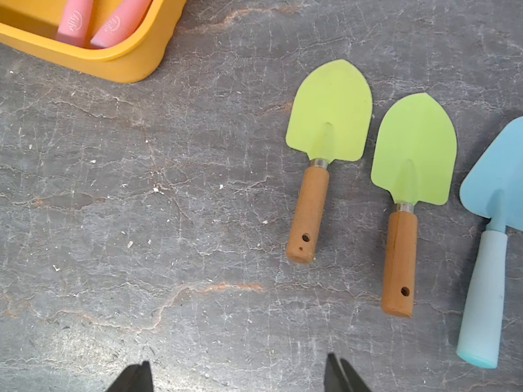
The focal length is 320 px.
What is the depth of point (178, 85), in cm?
33.3
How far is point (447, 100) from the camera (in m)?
0.310
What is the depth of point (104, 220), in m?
0.315
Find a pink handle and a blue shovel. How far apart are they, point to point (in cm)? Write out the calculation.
Pink handle: at (75, 20), depth ~ 31.6 cm
Blue shovel: at (507, 187), depth ~ 28.0 cm
Offset in the image plane ~ 42.5 cm
Depth offset = 31.6 - 28.0 = 3.6 cm
Straight-line distance = sqrt(offset in the image plane**2 + depth offset**2) = sqrt(42.5**2 + 3.6**2) = 42.7 cm
